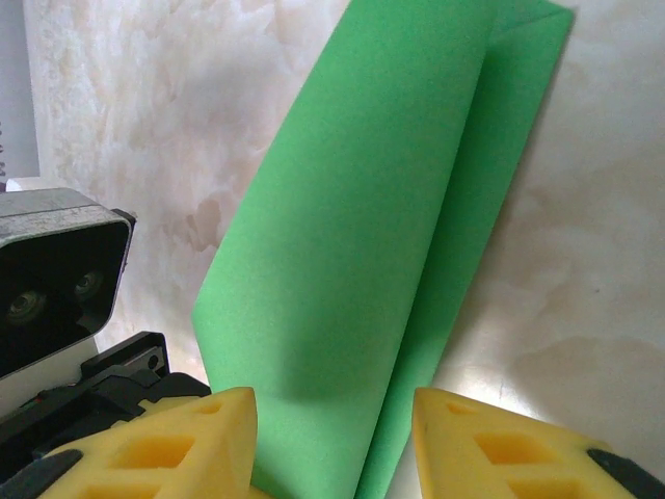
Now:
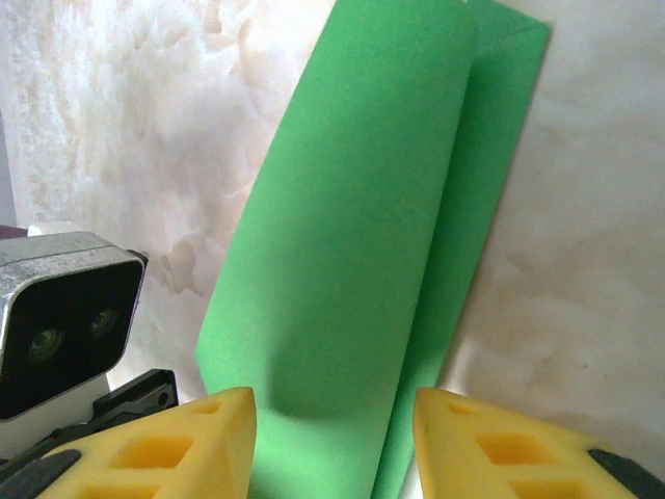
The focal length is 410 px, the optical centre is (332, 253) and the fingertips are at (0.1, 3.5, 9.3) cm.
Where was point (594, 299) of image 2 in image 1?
[608, 227]
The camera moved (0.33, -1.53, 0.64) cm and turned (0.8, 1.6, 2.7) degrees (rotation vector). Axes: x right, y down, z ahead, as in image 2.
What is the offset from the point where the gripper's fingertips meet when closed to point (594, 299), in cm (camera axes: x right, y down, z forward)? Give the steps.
In image 1: (608, 227)
Lens distortion: small
Corrected for the turn = (608, 227) rotated by (-0.8, -1.6, -2.7) degrees = (590, 221)
Parallax in y = 221 - 299 = -78 px
Pixels from centre = 221 - 253 = -32 px
Depth = (focal length * move down - pixels from centre * move ahead) / parallax = (410 * (-1.53) - (-32) * 0.64) / (-78) = (-627.3 - (-20.48)) / (-78) = -606.82 / (-78) = 7.8 cm
Right of the camera = (x - centre x) * depth / focal length = (594 - 332) * 7.8 / 410 = 5.0 cm
Down from the camera = (y - centre y) * depth / focal length = (299 - 253) * 7.8 / 410 = 0.9 cm
From the fingertips = (right, down, depth) - fingertips = (5.0, 0.9, 7.8) - (0.1, 3.5, 9.3) = (4.9, -2.6, -1.5) cm
Would closing now pinch that exact spot? no
